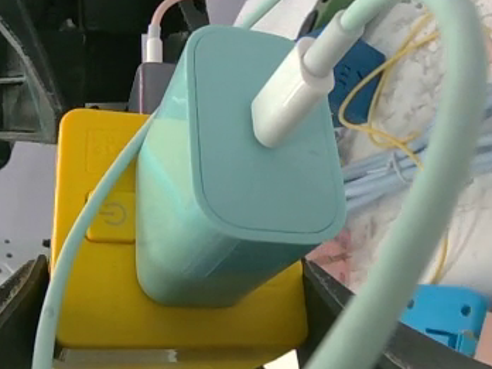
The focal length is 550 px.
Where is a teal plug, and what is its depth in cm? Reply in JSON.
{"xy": [236, 166], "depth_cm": 8.9}
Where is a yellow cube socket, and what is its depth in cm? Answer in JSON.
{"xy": [94, 238], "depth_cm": 12.1}
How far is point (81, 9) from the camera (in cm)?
27.0
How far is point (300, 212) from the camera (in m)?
0.089
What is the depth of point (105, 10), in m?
0.273
